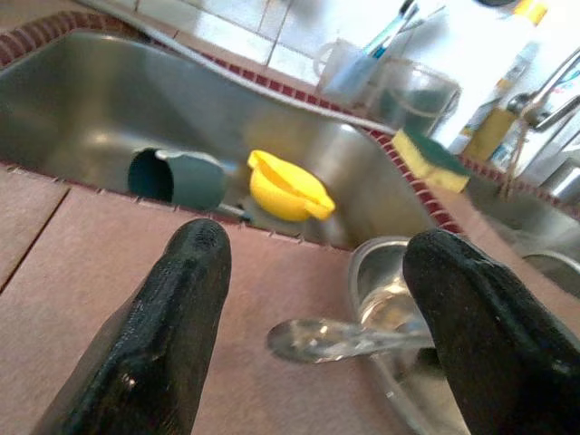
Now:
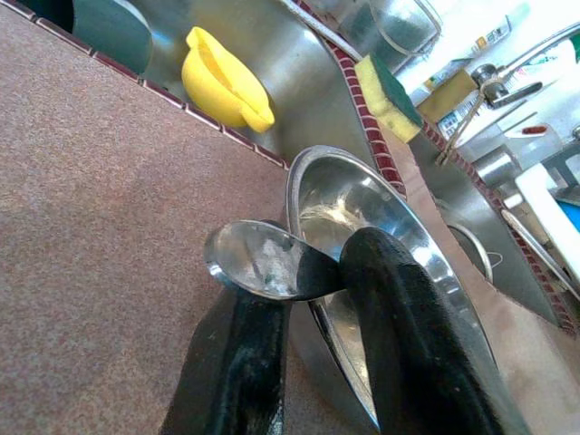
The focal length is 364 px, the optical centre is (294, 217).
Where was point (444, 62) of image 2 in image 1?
[473, 110]
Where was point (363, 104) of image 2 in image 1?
[409, 171]
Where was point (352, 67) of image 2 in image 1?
[390, 141]
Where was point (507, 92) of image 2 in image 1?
[549, 113]
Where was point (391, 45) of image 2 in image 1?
[418, 114]
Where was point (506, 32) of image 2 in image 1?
[523, 66]
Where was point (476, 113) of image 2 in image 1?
[525, 140]
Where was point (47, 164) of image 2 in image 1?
hidden
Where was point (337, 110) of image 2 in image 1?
[387, 182]
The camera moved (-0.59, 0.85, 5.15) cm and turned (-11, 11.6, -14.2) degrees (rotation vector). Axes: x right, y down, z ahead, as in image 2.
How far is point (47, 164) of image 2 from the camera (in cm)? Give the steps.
Match in image 1: hidden, so can't triangulate
Depth by eye ≈ 10.6 cm
